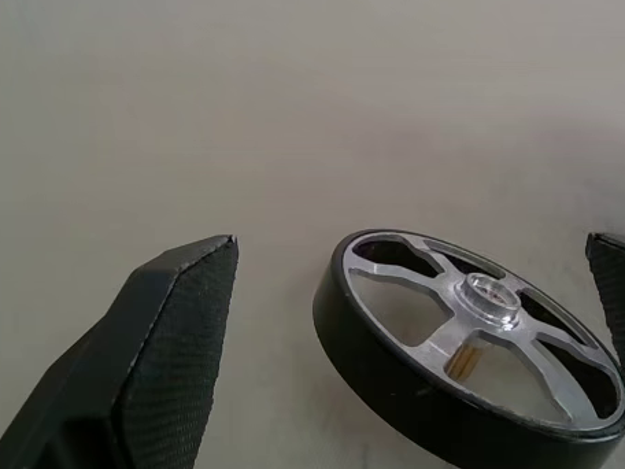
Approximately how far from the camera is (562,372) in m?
0.129

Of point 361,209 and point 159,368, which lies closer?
point 159,368

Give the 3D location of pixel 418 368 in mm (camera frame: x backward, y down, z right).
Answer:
(-109, 27, 22)

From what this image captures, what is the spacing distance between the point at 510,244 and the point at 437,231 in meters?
0.031

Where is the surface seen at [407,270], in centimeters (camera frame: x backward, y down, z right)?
(-14.3, 1.0, 2.5)

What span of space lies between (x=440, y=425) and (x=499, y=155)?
7.49 inches

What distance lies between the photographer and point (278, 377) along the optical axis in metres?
0.145

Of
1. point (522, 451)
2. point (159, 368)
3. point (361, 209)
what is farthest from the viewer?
point (361, 209)

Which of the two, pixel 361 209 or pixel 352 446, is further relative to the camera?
pixel 361 209

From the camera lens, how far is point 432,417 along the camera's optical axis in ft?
0.357

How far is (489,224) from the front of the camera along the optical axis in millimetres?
221

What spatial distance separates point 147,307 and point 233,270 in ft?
0.117

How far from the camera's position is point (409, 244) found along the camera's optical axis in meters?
0.158

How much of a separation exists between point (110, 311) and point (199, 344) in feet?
0.058

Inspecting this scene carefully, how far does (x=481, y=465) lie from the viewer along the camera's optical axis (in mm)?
110

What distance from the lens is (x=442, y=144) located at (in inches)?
10.38

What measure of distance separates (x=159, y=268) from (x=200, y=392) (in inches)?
0.84

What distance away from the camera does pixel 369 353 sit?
115 millimetres

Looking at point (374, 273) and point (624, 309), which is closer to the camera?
point (624, 309)

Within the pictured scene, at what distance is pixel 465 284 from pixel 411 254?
24 mm

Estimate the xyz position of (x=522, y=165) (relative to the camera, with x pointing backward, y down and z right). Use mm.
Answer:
(-265, -35, 107)

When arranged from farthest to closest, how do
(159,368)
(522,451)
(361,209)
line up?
(361,209) → (522,451) → (159,368)

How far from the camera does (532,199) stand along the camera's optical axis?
0.795 feet
